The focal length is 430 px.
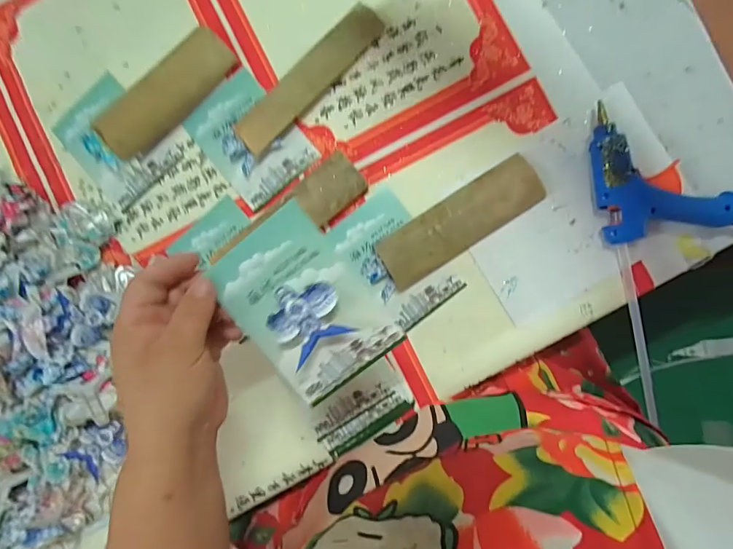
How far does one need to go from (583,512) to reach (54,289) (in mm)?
470

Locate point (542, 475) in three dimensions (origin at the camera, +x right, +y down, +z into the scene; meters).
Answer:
(0.092, 0.106, 0.226)

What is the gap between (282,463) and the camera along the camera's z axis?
0.415m

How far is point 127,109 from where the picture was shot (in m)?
0.418

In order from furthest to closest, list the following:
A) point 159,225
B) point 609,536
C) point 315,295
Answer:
point 159,225
point 315,295
point 609,536

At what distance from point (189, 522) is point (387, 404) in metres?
0.185

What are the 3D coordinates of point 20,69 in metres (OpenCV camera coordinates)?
(-0.373, -0.221, 0.466)

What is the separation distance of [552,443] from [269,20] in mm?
451

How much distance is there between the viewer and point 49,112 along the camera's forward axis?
17.99 inches

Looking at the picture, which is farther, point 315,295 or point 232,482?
point 232,482

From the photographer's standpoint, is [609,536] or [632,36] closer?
[609,536]

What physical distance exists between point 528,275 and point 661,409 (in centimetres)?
86.5

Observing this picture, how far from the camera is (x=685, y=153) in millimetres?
389

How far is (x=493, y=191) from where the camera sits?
397 millimetres

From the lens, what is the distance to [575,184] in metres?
0.400

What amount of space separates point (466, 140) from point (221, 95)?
9.82 inches

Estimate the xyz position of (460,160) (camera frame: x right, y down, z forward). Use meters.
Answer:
(0.090, -0.109, 0.414)

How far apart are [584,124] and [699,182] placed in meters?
0.112

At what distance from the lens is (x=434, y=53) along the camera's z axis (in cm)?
42.0

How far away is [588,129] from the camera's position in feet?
1.307

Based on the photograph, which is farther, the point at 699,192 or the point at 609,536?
the point at 699,192

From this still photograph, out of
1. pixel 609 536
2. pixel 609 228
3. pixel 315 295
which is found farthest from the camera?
pixel 609 228

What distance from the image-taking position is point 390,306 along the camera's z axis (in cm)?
41.3
